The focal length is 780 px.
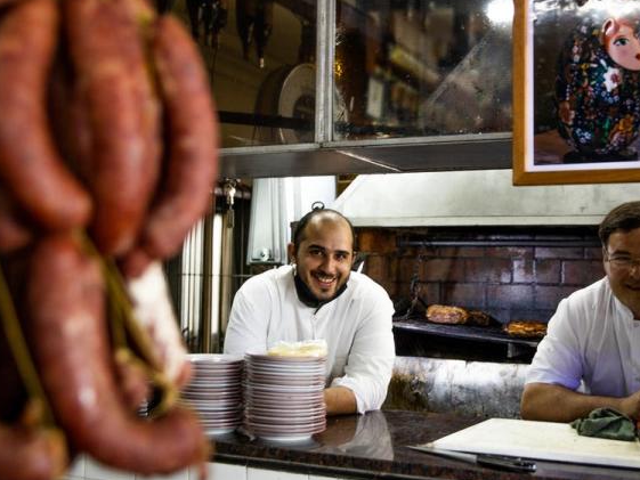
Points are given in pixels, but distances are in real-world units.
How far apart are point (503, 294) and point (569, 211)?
1.14 metres

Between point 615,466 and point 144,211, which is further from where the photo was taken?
point 615,466

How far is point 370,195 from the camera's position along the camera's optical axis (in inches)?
252

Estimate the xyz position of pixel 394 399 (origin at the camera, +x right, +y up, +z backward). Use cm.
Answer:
(55, -117, -568)

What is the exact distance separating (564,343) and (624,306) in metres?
0.34

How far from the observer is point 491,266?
6477mm

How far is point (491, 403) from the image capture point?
5.33 meters

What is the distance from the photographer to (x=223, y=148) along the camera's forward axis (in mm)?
3205

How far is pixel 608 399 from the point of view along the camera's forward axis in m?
3.23

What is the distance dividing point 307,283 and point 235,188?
126 inches

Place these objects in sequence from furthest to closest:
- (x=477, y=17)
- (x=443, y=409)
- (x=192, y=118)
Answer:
(x=443, y=409), (x=477, y=17), (x=192, y=118)

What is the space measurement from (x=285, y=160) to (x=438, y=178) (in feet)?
10.4

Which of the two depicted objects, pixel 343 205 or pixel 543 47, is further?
pixel 343 205

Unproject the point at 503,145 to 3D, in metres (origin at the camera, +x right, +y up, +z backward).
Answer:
(0.65, 0.33, -2.72)

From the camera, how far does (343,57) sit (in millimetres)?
2991

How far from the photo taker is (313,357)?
107 inches

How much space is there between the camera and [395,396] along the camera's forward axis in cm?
565

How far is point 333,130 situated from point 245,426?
3.74 ft

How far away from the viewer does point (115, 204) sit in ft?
2.16

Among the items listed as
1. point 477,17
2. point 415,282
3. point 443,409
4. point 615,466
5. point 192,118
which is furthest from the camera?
point 415,282

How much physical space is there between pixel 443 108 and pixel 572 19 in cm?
55

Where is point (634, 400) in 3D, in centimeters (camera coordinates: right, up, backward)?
(124, -63, -299)

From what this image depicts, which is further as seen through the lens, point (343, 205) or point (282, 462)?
point (343, 205)
